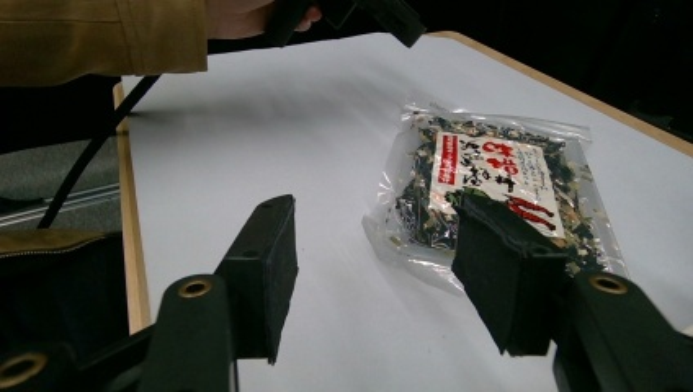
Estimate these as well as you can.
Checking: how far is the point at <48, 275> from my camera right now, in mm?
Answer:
345
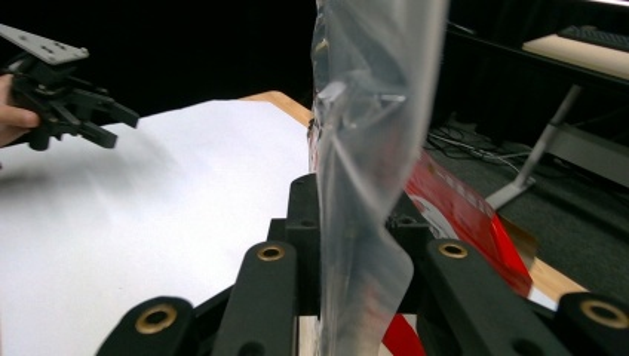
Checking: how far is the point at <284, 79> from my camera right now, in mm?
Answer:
1714
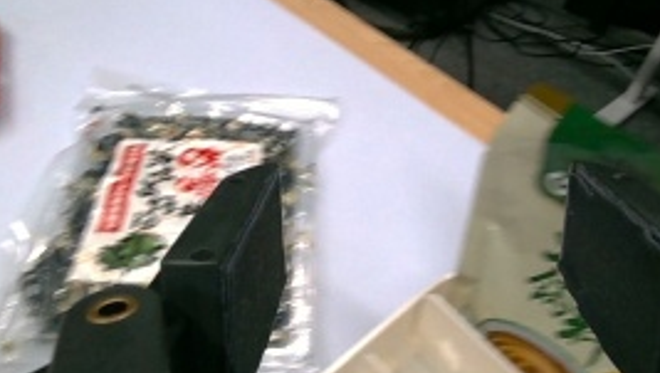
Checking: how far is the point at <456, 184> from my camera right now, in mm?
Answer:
413
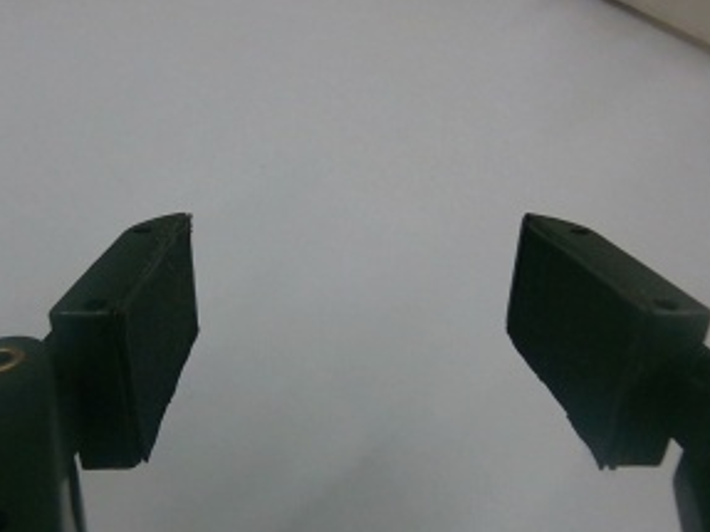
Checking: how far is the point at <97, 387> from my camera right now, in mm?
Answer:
72
